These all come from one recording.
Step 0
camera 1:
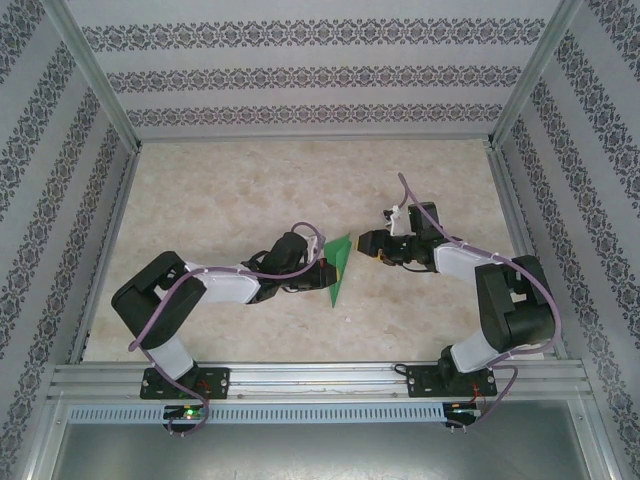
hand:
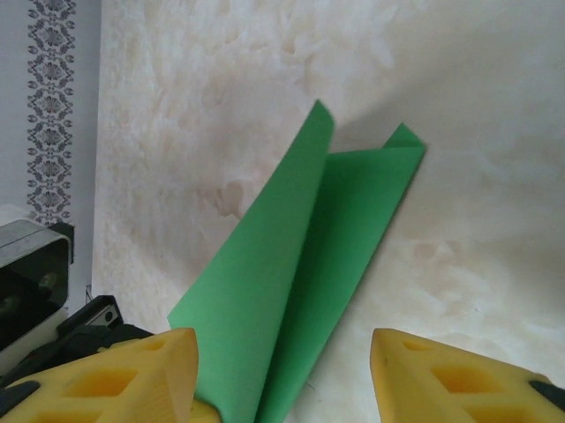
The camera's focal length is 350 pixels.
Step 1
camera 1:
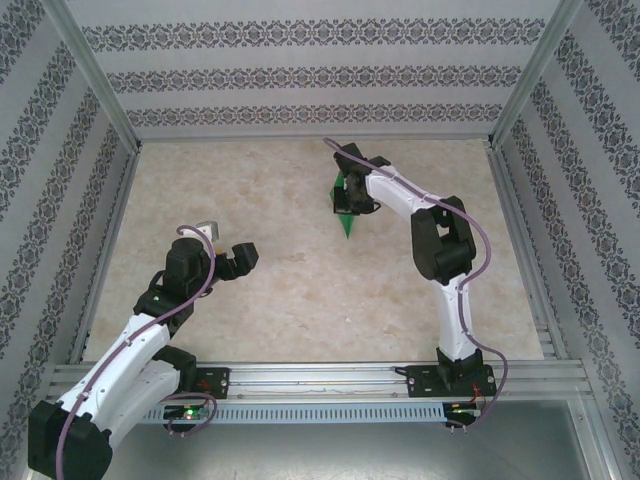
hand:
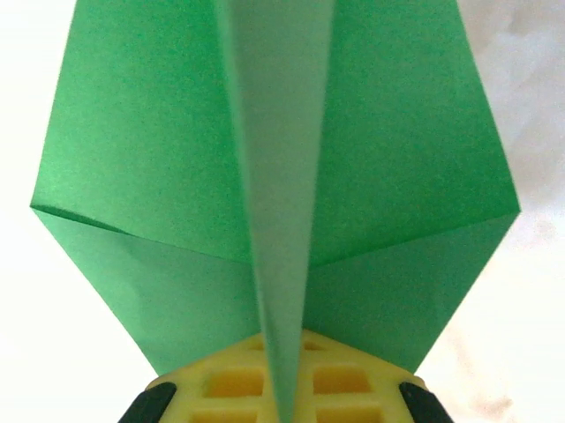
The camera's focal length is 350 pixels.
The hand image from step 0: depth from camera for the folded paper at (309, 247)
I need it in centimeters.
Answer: 17.8
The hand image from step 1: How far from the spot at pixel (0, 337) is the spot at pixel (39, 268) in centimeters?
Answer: 4.2
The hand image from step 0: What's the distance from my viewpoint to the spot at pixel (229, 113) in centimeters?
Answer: 25.3
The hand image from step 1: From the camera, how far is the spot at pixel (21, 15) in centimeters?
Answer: 12.3
